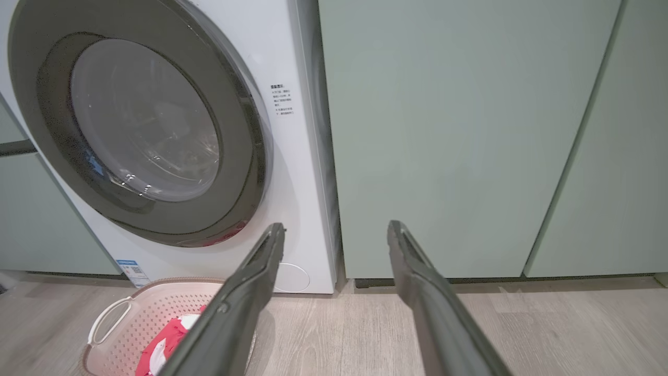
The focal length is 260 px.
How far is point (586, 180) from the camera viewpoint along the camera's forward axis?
462mm

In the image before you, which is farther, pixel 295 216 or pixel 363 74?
pixel 295 216

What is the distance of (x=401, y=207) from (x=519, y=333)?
0.41 m

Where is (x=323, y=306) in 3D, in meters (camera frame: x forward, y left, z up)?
(0.673, 0.025, -0.308)

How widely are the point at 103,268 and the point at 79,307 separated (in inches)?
7.56

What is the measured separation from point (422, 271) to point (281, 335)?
64.9 cm

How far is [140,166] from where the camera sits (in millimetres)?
550

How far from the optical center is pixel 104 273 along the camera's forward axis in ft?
2.44

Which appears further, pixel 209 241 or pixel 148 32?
pixel 209 241

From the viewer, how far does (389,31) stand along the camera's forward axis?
36.2 centimetres

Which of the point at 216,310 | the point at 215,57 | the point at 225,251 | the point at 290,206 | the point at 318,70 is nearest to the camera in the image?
the point at 216,310

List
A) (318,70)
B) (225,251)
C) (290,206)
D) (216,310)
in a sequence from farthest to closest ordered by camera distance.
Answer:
(225,251) → (290,206) → (318,70) → (216,310)

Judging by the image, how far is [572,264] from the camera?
0.56m

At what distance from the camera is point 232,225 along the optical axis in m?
0.52

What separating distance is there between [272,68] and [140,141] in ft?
1.11

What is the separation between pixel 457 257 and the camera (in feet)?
1.90

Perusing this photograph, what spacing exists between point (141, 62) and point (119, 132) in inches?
6.73

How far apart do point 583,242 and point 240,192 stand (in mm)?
726

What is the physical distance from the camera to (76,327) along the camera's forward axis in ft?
2.29

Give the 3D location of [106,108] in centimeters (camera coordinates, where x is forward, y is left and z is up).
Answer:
(48.2, 44.5, 16.0)

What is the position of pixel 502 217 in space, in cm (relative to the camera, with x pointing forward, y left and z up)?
(51.5, -34.4, -5.6)

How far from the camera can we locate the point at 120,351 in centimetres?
52.4

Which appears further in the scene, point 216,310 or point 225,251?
point 225,251
